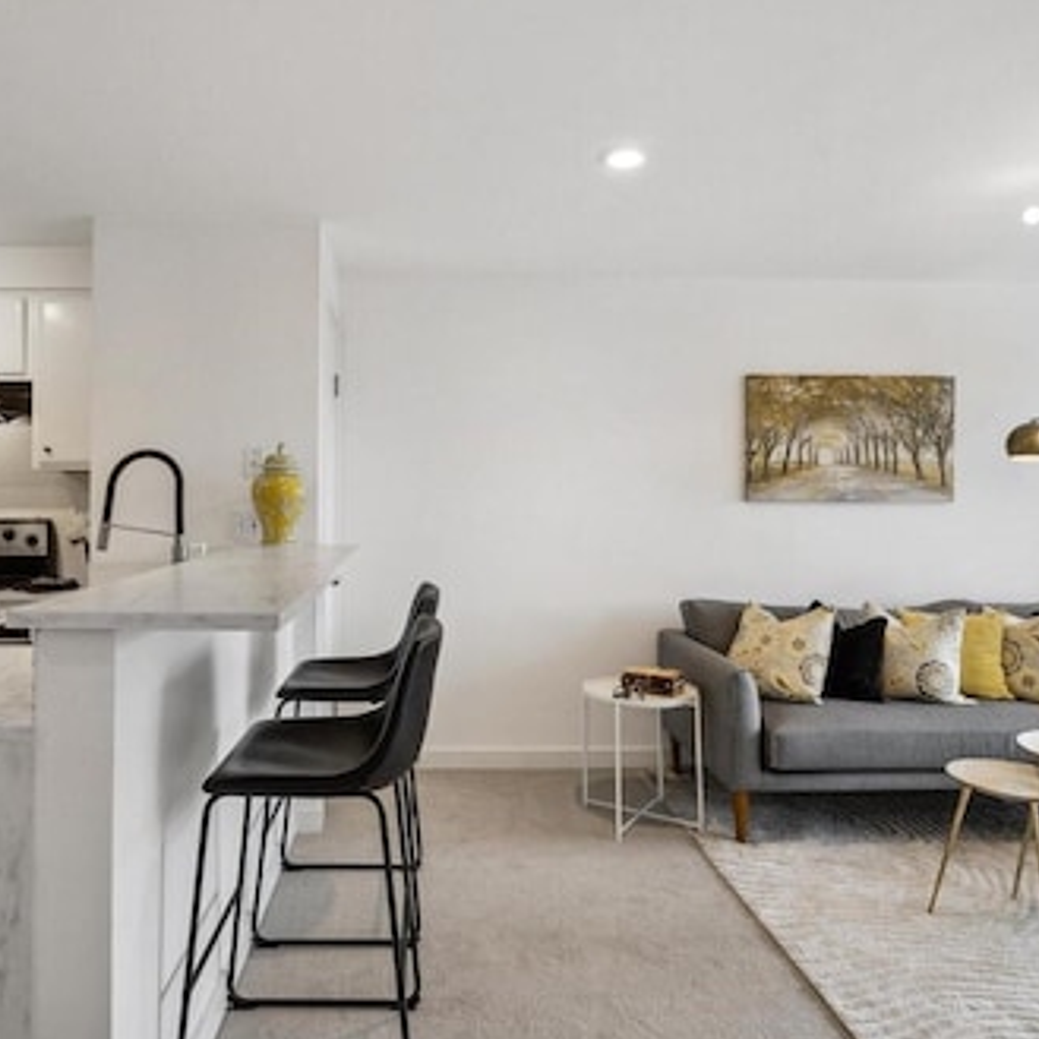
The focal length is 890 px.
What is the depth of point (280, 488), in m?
3.414
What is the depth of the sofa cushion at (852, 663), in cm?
382.4
